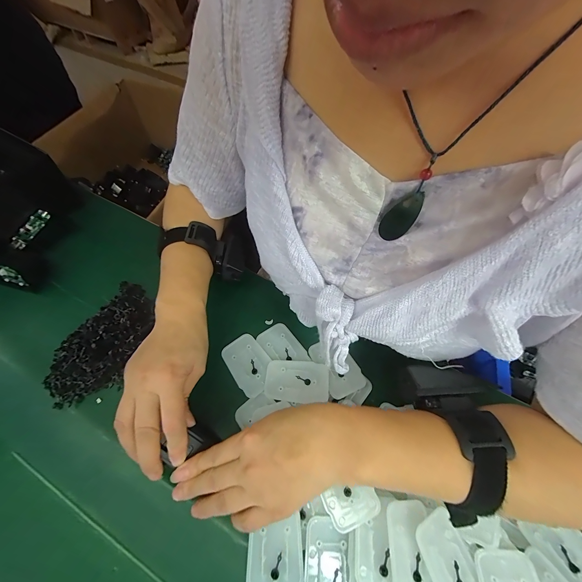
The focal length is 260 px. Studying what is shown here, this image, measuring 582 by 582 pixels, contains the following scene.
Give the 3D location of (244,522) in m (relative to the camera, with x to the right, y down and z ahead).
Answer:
(-0.036, 0.178, 0.197)

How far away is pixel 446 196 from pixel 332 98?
0.090 metres

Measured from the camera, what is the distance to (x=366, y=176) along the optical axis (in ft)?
0.529

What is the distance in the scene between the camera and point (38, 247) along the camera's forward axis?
14.48 inches

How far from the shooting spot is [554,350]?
180 mm

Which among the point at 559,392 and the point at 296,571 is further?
the point at 296,571

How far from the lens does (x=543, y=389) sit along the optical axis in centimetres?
19.5

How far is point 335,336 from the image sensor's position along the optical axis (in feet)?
0.659

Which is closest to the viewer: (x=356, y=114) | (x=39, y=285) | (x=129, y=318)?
(x=356, y=114)

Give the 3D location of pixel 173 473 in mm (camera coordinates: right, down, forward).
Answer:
(-103, 160, 225)

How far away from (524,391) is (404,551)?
422 millimetres

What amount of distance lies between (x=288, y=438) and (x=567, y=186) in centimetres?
21.7

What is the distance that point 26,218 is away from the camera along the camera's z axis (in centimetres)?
36.8

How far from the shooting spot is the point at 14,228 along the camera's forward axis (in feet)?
1.194

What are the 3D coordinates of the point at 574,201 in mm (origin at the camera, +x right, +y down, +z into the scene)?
(123, -38, 111)

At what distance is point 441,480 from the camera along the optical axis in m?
0.177

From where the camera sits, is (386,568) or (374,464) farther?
(386,568)

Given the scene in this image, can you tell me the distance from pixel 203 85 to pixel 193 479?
338 millimetres

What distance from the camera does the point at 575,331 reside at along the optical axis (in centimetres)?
16.3

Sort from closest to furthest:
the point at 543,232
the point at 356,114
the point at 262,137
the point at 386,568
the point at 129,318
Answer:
the point at 543,232 → the point at 356,114 → the point at 262,137 → the point at 386,568 → the point at 129,318

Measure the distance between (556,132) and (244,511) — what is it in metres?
0.295

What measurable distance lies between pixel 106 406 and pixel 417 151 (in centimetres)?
35.9

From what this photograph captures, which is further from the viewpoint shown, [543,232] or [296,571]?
[296,571]
